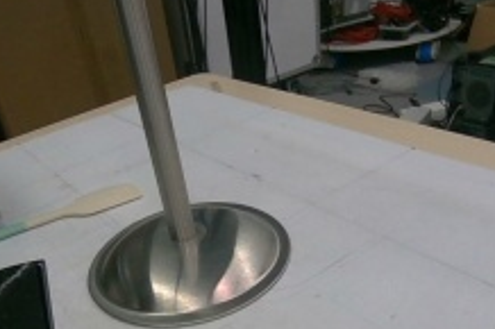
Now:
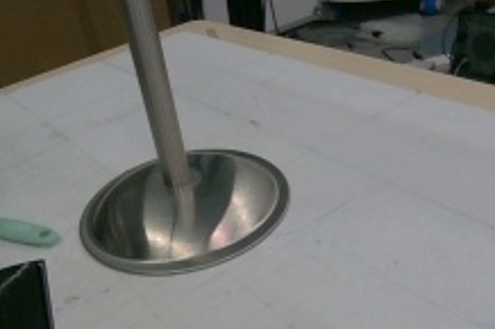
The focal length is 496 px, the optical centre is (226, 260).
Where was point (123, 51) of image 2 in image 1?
[130, 103]
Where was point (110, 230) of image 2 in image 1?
[117, 282]
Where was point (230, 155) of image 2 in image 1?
[233, 209]
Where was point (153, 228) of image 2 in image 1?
[159, 280]
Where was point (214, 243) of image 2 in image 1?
[217, 297]
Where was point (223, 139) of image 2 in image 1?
[226, 192]
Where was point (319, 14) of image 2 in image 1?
[318, 62]
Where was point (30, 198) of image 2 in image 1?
[40, 249]
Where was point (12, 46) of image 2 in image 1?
[23, 93]
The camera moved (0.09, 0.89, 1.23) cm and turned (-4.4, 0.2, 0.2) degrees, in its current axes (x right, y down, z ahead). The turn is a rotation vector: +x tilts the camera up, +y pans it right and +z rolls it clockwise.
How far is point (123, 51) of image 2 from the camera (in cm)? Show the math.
Match in image 1: (130, 103)
Lens distortion: small
Corrected for the turn = (130, 103) rotated by (4.4, -0.2, -0.2) degrees = (125, 60)
Disparity in y = 60 − 51 = 9 px, too small to triangulate
Estimated depth ≈ 67.7 cm
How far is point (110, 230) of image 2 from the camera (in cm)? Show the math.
Match in image 1: (117, 282)
Lens distortion: small
Corrected for the turn = (117, 282) rotated by (4.4, -0.2, -0.2) degrees = (115, 244)
Disparity in y = 244 − 230 = 14 px
Pixels from centre = 244 − 260 = -16 px
Depth = (focal length × move down − pixels from centre × move ahead) ÷ disparity = (496 × 0.89 − (-16) × 1.23) ÷ 14 = (441.44 − (-19.68)) ÷ 14 = 461.12 ÷ 14 = 32.9 cm
